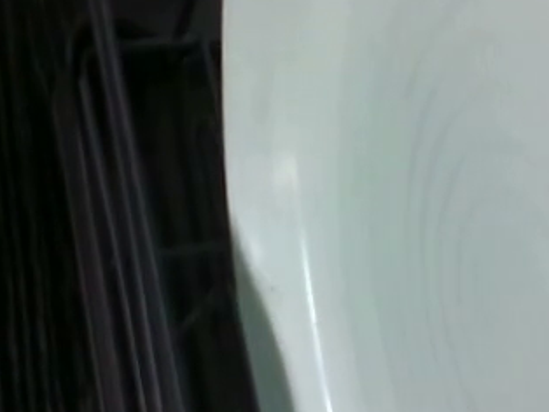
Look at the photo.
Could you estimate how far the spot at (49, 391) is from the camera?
The depth at the spot at (49, 391) is 12.6 inches.

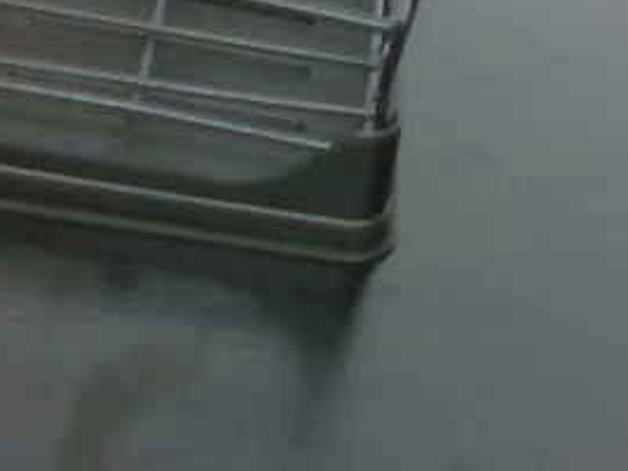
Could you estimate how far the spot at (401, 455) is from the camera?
The depth at the spot at (401, 455) is 14.4 inches.

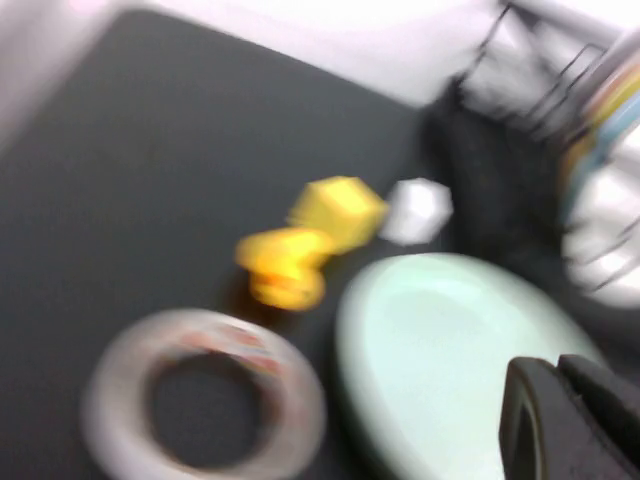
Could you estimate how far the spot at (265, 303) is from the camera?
The depth at the spot at (265, 303) is 14.7 inches.

